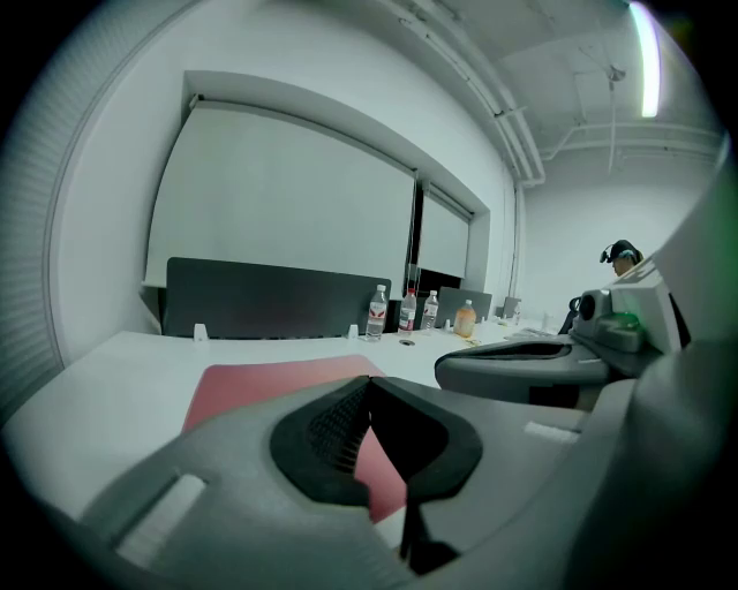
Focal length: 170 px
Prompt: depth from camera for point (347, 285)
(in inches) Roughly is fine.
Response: 25

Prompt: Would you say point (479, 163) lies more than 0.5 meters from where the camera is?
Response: yes

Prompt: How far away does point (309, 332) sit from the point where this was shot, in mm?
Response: 597

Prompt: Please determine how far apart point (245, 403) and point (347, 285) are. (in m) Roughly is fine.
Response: 0.48

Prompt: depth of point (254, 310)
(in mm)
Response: 492

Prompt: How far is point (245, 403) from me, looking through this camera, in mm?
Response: 251

